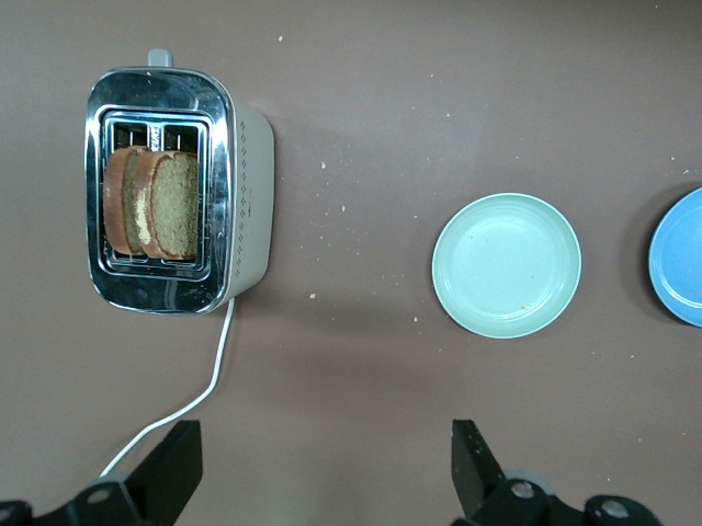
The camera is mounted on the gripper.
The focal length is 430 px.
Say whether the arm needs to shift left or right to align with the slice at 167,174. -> left
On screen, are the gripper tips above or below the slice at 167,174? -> below
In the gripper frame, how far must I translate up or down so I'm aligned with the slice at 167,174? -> 12.8 cm up
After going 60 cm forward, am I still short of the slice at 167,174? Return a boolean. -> false
